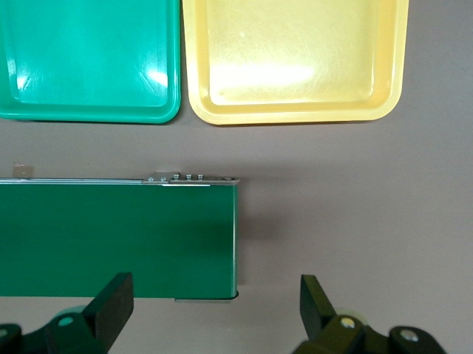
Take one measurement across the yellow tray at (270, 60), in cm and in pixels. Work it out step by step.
Actual span ≈ 26.4 cm
Edge pixels: (187, 62), (403, 62)
Span in pixels = 403 - 187 = 216 px
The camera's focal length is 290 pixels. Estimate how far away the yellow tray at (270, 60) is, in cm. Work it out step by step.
Depth = focal length · actual span / span in pixels = 290 · 26.4 / 216 = 35.4 cm
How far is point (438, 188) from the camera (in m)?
0.404
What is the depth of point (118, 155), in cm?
39.9
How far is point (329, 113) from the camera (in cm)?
36.2
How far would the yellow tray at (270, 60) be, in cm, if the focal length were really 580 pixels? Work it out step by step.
Depth = focal length · actual span / span in pixels = 580 · 26.4 / 216 = 70.9 cm
